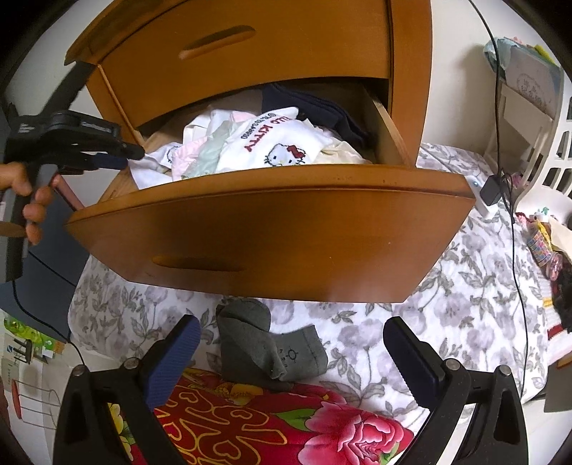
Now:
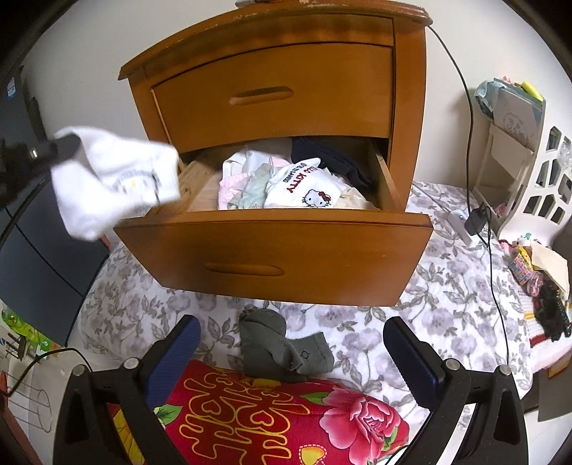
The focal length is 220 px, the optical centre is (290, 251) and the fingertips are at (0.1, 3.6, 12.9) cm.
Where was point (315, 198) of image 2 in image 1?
[283, 155]
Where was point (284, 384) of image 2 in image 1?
[266, 392]
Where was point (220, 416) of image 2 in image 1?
[181, 443]
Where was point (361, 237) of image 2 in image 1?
[361, 208]
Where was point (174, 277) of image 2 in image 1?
[133, 271]
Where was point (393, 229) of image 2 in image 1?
[407, 196]
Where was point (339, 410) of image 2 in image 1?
[325, 438]
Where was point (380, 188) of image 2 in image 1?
[380, 142]
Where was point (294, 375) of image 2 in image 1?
[277, 382]
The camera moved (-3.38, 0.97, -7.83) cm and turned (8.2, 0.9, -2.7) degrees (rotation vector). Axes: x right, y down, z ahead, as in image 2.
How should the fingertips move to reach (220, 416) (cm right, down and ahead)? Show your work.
Same point in image 1: (181, 443)
Lens distortion: too large to triangulate
Depth ≈ 16.4 cm
Right of the camera ≈ -6.9 cm
Down from the camera ≈ 16.3 cm
From the fingertips = (right, down, depth) - fingertips = (-6.9, 16.3, 16.4) - (0.1, 3.6, 12.9) = (-7.0, 12.7, 3.5) cm
Between the fingers? no
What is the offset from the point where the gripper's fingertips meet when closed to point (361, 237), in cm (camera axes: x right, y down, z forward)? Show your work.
Same point in image 1: (361, 208)
Lens distortion: too large to triangulate
Depth ≈ 18.3 cm
Right of the camera ≈ 6.2 cm
Down from the camera ≈ -1.2 cm
From the fingertips = (right, down, depth) - fingertips = (6.2, -1.2, 18.3) - (0.1, 3.6, 12.9) = (6.1, -4.8, 5.4) cm
Between the fingers? no
